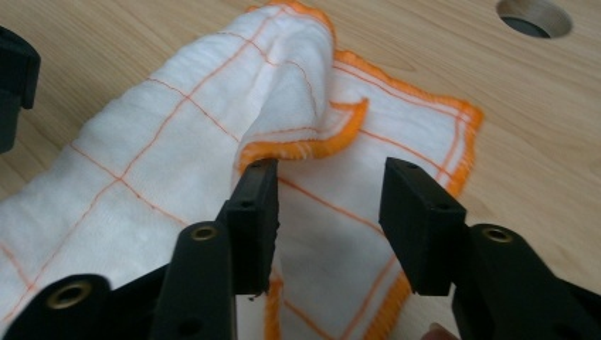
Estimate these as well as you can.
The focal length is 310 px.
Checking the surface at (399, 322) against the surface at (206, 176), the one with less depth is the surface at (399, 322).
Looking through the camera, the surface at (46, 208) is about 5.1 inches away.
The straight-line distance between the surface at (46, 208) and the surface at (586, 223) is 9.2 inches.
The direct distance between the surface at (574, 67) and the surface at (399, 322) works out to 7.6 inches.
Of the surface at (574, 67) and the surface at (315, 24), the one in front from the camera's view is the surface at (315, 24).
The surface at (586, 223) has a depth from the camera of 5.3 inches.
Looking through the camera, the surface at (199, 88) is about 6.0 inches away.
